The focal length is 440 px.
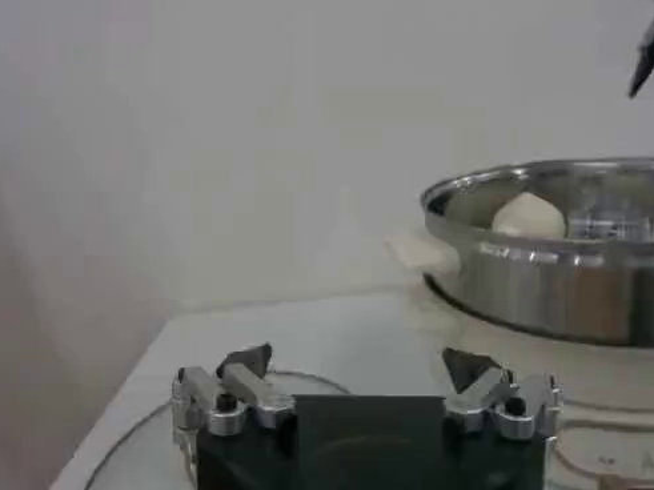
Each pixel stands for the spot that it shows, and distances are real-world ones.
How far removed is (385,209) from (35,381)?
0.739 m

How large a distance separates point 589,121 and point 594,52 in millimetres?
95

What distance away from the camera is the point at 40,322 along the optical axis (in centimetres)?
79.9

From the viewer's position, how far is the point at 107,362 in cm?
82.3

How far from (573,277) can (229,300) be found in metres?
0.594

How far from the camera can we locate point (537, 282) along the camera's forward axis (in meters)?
0.291

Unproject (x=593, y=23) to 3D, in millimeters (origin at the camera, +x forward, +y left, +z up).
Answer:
(596, -369, 307)

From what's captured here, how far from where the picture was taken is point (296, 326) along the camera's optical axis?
2.210ft

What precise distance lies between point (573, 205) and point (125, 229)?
2.157 feet

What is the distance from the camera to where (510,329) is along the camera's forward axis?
1.038 ft

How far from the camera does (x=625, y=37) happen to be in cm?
59.9

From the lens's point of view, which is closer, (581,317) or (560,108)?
(581,317)

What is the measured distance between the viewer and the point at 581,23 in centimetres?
59.7

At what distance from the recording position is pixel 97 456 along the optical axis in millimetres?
473

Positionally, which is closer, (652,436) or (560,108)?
(652,436)

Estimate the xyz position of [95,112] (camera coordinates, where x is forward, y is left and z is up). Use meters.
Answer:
(0.668, 0.350, 0.200)

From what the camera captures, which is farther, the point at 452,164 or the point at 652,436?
the point at 452,164
